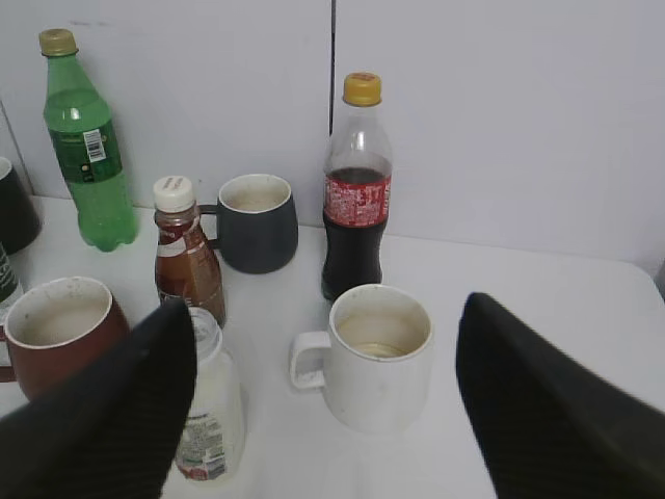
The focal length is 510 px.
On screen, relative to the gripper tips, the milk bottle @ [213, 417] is lower.
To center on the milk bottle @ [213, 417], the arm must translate left.
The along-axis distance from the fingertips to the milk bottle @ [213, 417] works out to 0.147 m.
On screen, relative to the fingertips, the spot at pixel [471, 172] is higher.
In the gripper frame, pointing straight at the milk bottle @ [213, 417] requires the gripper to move down.
